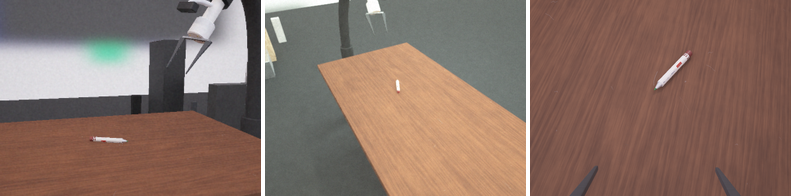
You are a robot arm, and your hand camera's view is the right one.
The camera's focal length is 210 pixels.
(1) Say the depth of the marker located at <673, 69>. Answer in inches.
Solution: 17.2in.
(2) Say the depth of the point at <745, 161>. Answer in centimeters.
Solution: 41.1cm or so.
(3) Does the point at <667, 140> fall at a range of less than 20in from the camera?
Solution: Yes.
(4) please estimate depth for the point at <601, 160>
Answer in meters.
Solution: It's roughly 0.366m from the lens.
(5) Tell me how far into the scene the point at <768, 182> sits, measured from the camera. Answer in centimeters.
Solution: Depth: 40.4cm.
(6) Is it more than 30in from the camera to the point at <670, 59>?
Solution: No.
